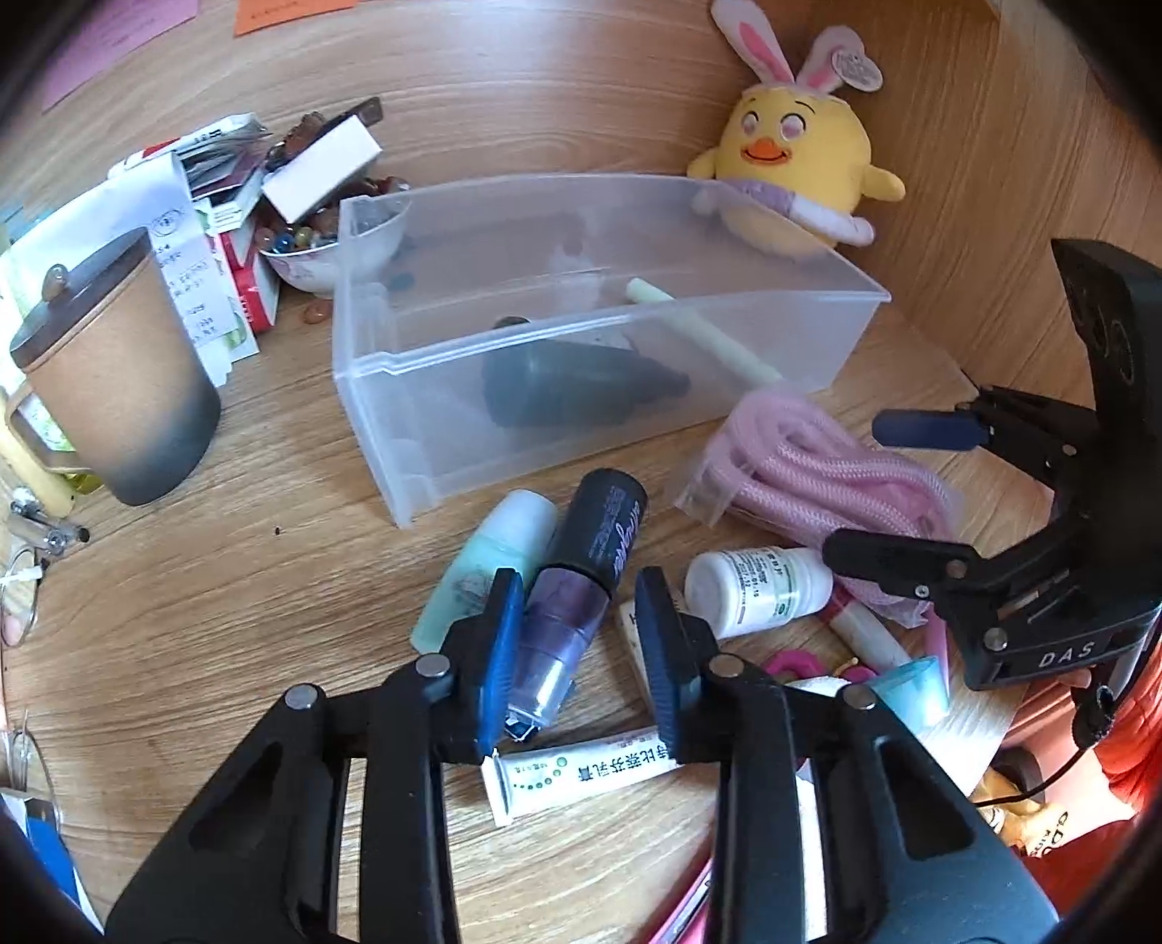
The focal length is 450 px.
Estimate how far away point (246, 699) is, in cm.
11.0
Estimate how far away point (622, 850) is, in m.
0.099
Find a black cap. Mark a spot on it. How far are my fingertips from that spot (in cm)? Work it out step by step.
Where the fingertips would meet: at (580, 587), depth: about 13.1 cm
Black cap: at (595, 539), depth: about 13.7 cm
Ahead = object depth - fingertip depth = 13.7 - 13.1 = 0.6 cm
Right of the fingertips: about 0.5 cm
Down from the fingertips: about -1.4 cm
Distance = sqrt(ahead^2 + right^2 + down^2) = sqrt(0.6^2 + 0.5^2 + (-1.4)^2) = 1.6 cm
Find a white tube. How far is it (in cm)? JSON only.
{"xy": [530, 781], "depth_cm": 10.3}
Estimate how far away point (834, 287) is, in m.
0.215
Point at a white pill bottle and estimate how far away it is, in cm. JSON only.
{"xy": [756, 588], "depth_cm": 12.7}
